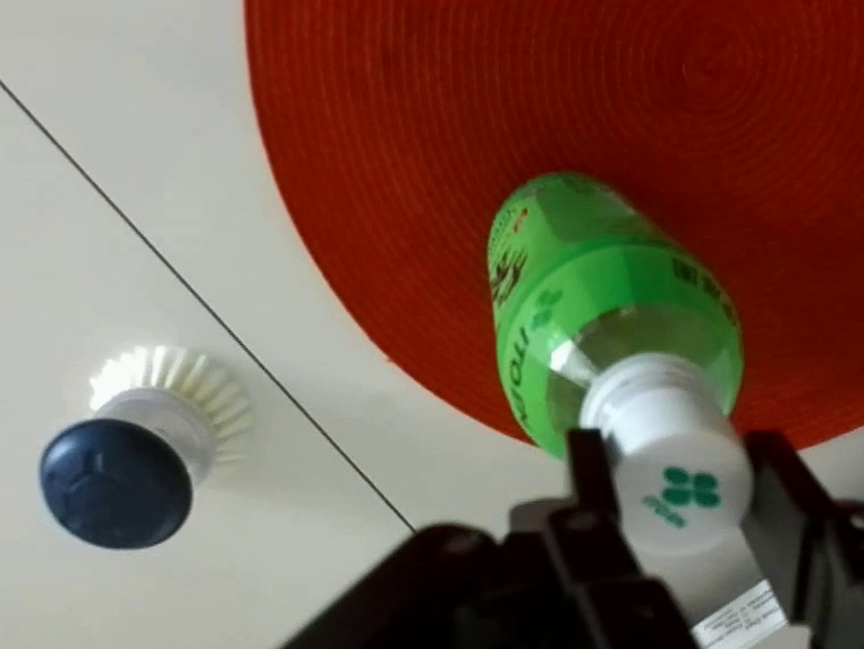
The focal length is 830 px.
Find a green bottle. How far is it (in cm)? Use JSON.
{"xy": [620, 352], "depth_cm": 20.2}
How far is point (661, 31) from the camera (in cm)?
33.1
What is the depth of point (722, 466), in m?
0.16
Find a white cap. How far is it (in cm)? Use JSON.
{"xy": [676, 448], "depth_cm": 16.1}
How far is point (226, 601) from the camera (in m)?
0.44
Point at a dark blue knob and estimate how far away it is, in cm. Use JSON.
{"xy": [111, 468], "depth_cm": 31.7}
